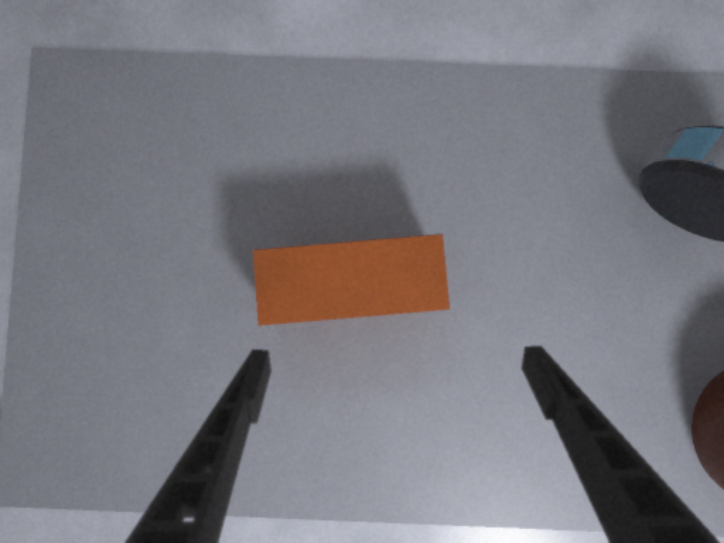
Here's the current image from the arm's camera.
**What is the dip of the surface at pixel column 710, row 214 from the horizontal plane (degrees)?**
90

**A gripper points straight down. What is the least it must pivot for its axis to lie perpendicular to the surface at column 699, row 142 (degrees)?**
54

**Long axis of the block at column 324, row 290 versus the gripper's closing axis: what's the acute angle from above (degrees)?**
4

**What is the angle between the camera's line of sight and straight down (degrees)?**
4

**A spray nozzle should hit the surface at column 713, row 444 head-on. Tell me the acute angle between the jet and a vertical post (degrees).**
84

